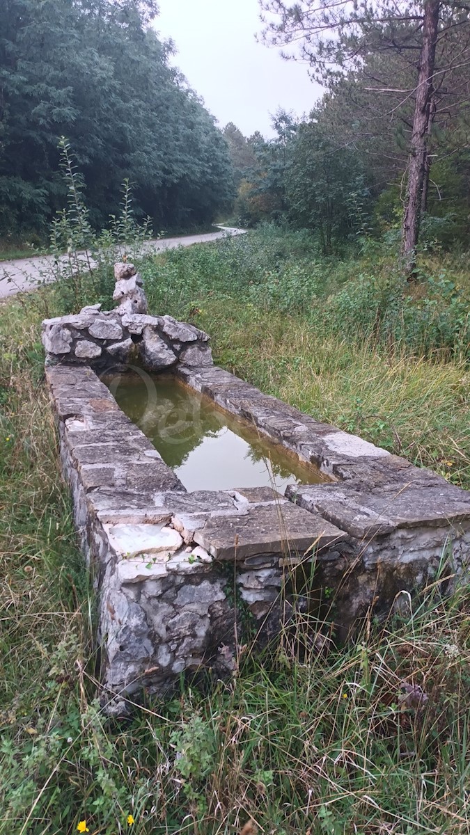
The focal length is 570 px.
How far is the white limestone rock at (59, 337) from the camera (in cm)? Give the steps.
Opposite edges: (57, 324), (57, 355)
Real size: about 25.7 cm
Size in pixels = 355 - 324 = 31 px
Depth = focal length * real size / size in pixels = 570 * 25.7 / 31 = 472.5 cm
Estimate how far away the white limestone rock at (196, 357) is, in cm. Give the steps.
Opposite edges: (179, 357), (212, 356)
Real size: about 30.4 cm
Size in pixels = sqrt((212 - 179)^2 + (357 - 356)^2) = 33 px
Depth = focal length * real size / size in pixels = 570 * 30.4 / 33 = 525.1 cm
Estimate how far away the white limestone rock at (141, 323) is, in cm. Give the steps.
Opposite edges: (121, 323), (158, 324)
Real size: about 33.1 cm
Size in pixels = sqrt((158 - 121)^2 + (324 - 323)^2) = 37 px
Depth = focal length * real size / size in pixels = 570 * 33.1 / 37 = 509.9 cm
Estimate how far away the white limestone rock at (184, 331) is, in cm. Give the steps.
Opposite edges: (161, 318), (208, 338)
Real size: about 45.8 cm
Size in pixels = sqrt((208 - 161)^2 + (338 - 318)^2) = 51 px
Depth = focal length * real size / size in pixels = 570 * 45.8 / 51 = 511.9 cm
